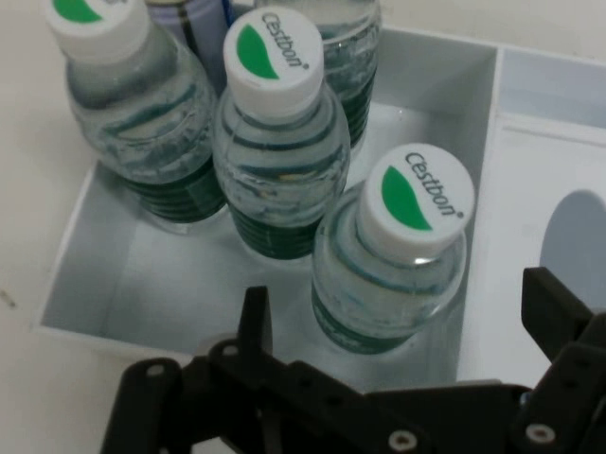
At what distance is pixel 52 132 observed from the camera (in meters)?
0.384

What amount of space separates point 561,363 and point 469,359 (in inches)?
5.87

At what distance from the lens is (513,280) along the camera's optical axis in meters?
0.268

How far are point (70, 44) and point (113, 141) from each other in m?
0.051

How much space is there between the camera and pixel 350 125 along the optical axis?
0.310m

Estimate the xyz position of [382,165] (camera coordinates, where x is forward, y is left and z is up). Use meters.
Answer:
(0.165, -0.023, 0.017)

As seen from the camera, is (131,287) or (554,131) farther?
(131,287)

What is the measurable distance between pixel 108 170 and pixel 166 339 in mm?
103

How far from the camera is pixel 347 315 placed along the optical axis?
22.8cm

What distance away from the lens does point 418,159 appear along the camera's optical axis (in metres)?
0.166

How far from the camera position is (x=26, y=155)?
0.379m

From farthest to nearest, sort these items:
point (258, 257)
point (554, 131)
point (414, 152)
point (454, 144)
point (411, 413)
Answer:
point (454, 144) → point (258, 257) → point (554, 131) → point (414, 152) → point (411, 413)

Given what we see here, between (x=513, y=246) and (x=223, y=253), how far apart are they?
6.59 inches

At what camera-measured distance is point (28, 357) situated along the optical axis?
335 mm

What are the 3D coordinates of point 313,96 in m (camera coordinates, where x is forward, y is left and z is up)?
(0.190, -0.003, 0.043)

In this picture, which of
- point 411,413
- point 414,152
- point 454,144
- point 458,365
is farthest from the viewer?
point 454,144

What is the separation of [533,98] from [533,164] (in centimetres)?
7.1

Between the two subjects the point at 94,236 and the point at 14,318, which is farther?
the point at 14,318

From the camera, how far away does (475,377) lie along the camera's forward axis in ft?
0.831

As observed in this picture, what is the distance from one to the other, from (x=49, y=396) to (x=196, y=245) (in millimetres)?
118

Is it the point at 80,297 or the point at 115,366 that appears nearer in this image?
the point at 80,297

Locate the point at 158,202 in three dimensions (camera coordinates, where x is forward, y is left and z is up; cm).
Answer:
(28.9, 7.3, 1.2)

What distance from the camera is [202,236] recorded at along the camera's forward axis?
0.354 meters
